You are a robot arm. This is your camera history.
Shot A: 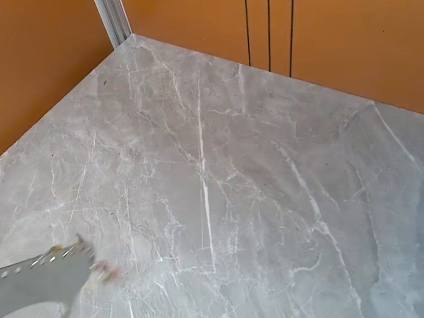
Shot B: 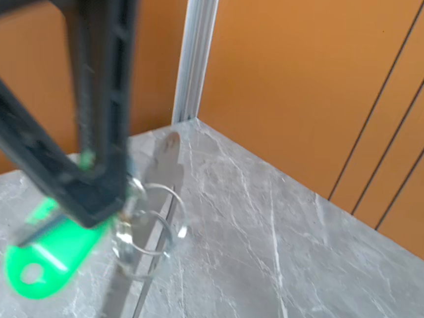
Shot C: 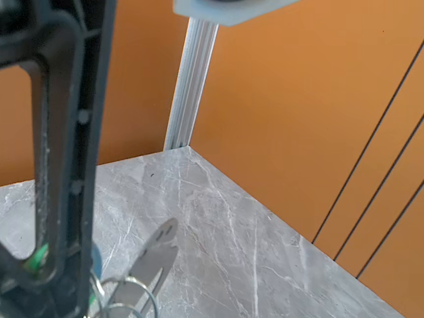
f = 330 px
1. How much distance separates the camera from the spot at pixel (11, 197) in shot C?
503 millimetres
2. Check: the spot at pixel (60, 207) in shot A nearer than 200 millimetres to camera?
no
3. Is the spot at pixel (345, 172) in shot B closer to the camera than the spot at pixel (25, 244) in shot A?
no
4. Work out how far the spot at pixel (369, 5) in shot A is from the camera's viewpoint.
474 millimetres
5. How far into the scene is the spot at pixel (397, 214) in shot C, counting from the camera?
555 millimetres
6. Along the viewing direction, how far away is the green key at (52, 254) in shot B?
85 millimetres
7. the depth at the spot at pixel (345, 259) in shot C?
614 millimetres
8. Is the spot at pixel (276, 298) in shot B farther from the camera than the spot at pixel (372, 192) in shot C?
no
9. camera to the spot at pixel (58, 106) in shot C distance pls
61 millimetres
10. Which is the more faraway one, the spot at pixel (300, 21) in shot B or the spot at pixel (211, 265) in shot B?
the spot at pixel (300, 21) in shot B
